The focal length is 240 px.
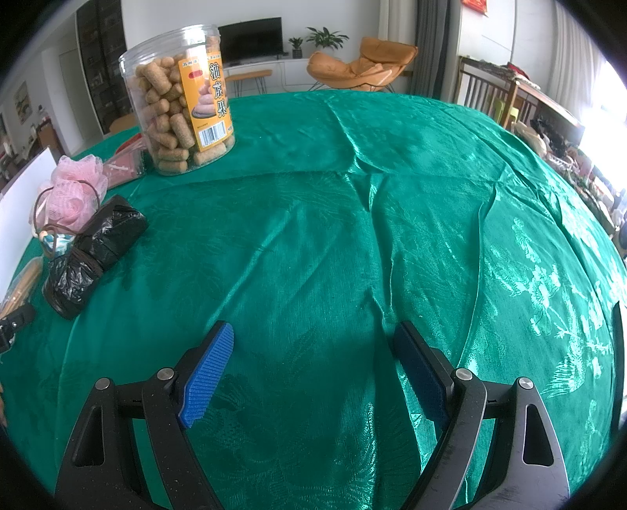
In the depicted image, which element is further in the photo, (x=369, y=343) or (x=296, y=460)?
(x=369, y=343)

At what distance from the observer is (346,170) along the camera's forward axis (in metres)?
0.192

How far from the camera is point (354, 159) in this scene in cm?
20.4

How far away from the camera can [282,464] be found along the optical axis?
7.2 centimetres

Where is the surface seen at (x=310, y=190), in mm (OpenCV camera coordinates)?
(0, -53, 175)

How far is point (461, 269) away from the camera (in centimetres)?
12.7

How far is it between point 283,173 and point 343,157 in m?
0.060

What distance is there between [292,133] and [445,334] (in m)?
0.246

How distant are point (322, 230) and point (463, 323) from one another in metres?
0.099

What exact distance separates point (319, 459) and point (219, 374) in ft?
0.179

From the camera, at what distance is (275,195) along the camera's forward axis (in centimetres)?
17.3

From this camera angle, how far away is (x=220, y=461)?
7.1 cm

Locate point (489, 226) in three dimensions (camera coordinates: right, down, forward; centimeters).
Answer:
(13.9, -2.7, 14.8)

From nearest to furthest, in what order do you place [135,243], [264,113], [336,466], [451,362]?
1. [336,466]
2. [451,362]
3. [135,243]
4. [264,113]

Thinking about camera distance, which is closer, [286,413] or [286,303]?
[286,413]

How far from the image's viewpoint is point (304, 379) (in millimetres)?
96

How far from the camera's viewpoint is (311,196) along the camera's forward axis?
170 millimetres

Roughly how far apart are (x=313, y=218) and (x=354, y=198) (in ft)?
0.121

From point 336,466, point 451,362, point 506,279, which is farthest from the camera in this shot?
point 506,279

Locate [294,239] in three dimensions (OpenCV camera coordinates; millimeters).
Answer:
(-10, -13, 145)

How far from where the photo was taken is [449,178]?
18.7cm

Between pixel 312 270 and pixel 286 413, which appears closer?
pixel 286 413

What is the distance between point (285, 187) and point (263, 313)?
4.07 inches
